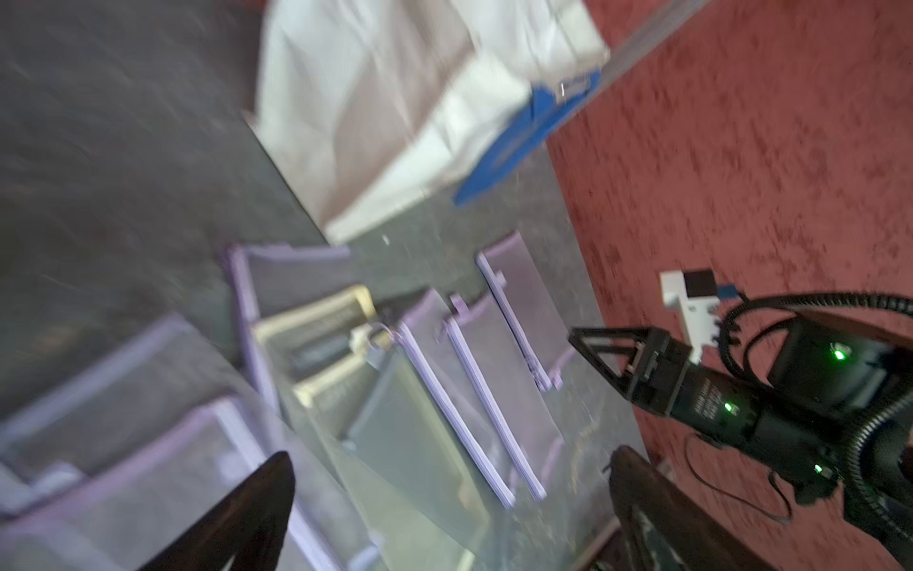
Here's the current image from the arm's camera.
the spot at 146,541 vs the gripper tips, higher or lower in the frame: lower
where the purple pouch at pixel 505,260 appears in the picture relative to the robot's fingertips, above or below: above
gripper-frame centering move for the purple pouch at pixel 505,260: right: 0.085 m; down: 0.115 m
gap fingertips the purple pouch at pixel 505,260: 0.439 m
